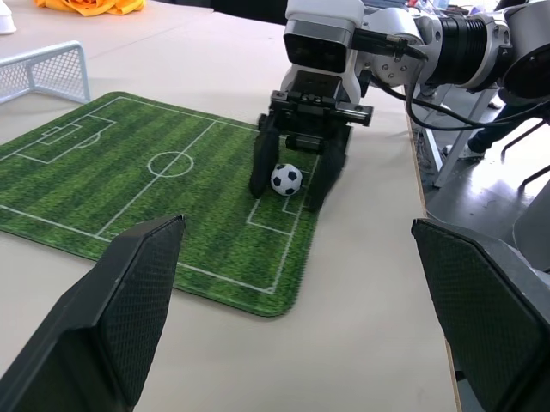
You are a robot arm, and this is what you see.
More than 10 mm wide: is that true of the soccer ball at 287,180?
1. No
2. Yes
2
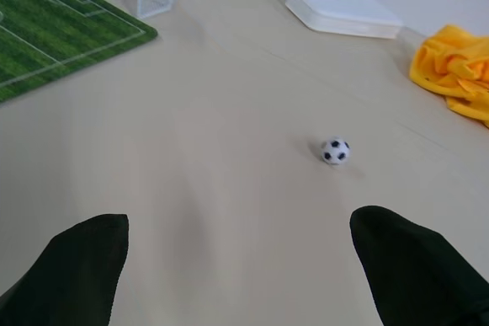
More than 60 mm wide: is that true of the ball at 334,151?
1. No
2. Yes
1
